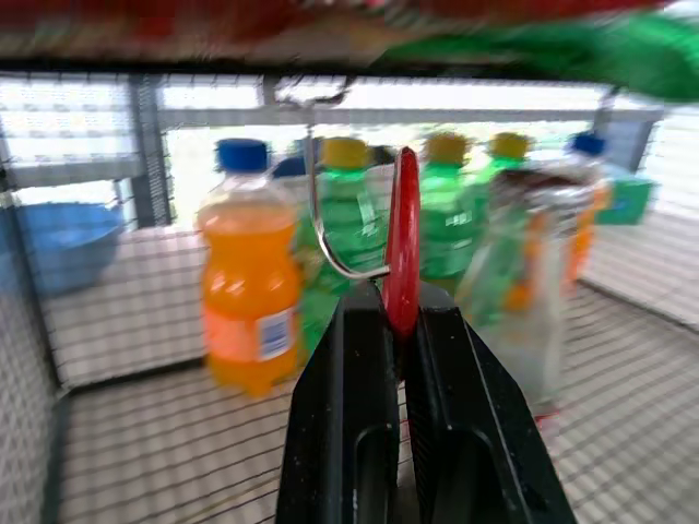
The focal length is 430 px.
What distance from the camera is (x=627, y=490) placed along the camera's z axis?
0.234 m

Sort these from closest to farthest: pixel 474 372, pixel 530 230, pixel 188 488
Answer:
pixel 474 372
pixel 530 230
pixel 188 488

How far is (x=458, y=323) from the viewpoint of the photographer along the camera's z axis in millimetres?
74

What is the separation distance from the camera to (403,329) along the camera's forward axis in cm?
7.3

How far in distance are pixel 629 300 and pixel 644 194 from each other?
282mm

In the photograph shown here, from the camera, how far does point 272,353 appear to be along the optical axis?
0.260 metres

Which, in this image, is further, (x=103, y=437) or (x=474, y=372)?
(x=103, y=437)

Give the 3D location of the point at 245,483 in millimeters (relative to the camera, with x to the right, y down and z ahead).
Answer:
(-57, 117, 228)

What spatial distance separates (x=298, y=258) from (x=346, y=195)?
4.7cm

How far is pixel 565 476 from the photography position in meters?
0.241

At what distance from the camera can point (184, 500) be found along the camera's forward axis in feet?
0.710

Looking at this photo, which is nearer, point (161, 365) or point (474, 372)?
point (474, 372)

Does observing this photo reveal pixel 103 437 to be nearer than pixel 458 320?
No

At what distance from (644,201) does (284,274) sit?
0.610 meters

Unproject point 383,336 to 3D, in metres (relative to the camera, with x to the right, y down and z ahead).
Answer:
(0.005, 0.012, 0.071)

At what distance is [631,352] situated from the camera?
1.164 feet

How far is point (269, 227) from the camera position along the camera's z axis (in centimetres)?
23.6

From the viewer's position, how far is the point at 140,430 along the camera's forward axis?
0.254m

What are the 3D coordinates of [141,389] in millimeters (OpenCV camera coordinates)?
(-139, 84, 284)

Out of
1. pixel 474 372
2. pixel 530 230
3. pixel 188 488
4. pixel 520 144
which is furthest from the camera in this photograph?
pixel 520 144

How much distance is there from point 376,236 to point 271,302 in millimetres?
73

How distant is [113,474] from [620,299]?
45.3 centimetres

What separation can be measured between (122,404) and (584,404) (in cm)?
30.5
